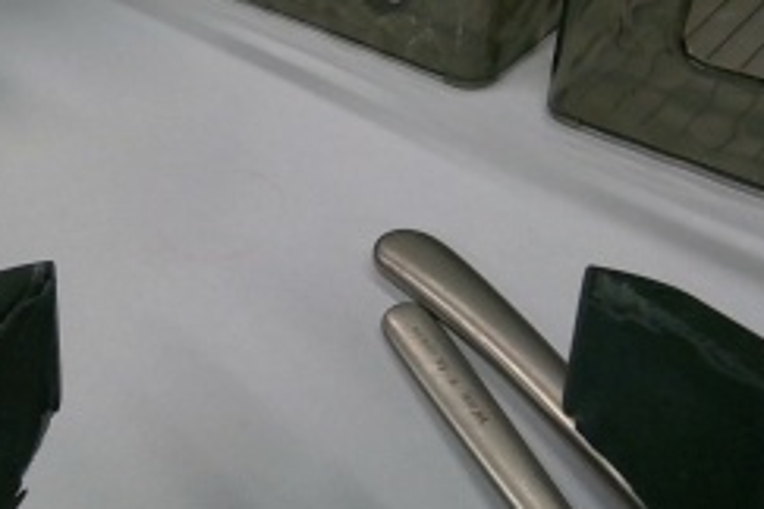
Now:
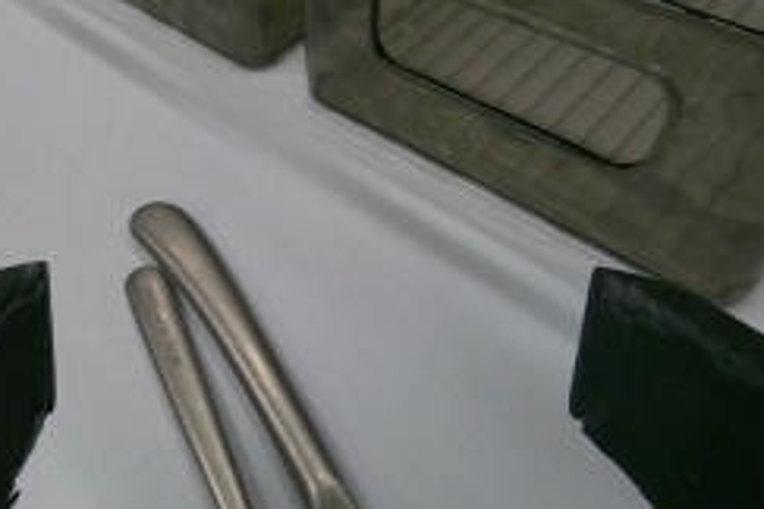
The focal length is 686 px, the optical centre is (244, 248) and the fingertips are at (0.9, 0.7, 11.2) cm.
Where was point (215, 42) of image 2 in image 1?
[424, 59]
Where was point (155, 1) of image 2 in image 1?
[344, 20]
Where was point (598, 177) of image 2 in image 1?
out of view
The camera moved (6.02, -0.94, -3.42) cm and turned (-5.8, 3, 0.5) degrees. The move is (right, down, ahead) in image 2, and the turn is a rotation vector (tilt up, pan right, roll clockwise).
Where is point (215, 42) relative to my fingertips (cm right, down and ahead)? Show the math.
In image 1: (424, 59)
Lens distortion: small
Without the rotation = (424, 59) rotated by (5.8, -3, -0.5) degrees = (389, -17)
Shift in x = 389 - 215 = 174 px
Pixels from centre = 389 - 244 = 145 px
Depth = (focal length * move right - pixels from centre * move ahead) / shift = (686 * 6.02 - 145 * (-3.42)) / 174 = (4129.72 - (-495.9)) / 174 = 4625.62 / 174 = 26.6 cm
Right of the camera = (x - centre x) * depth / focal length = (215 - 244) * 26.6 / 686 = -1.1 cm
Down from the camera = (y - centre y) * depth / focal length = (42 - 248) * 26.6 / 686 = -8.0 cm
From the fingertips = (right, down, depth) - fingertips = (-1.1, -8.0, 26.6) - (0.9, 0.7, 11.2) = (-2.0, -8.7, 15.4) cm
Between the fingers? no
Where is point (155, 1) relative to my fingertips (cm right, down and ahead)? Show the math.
In image 1: (344, 20)
Lens distortion: small
Without the rotation = (344, 20) rotated by (5.8, -3, -0.5) degrees = (308, -59)
Shift in x = 308 - 155 = 153 px
Pixels from centre = 308 - 244 = 64 px
Depth = (focal length * move right - pixels from centre * move ahead) / shift = (686 * 6.02 - 64 * (-3.42)) / 153 = (4129.72 - (-218.88)) / 153 = 4348.6 / 153 = 28.4 cm
Right of the camera = (x - centre x) * depth / focal length = (155 - 244) * 28.4 / 686 = -3.7 cm
Down from the camera = (y - centre y) * depth / focal length = (1 - 248) * 28.4 / 686 = -10.2 cm
From the fingertips = (right, down, depth) - fingertips = (-3.7, -10.2, 28.4) - (0.9, 0.7, 11.2) = (-4.6, -10.9, 17.2) cm
Between the fingers? no
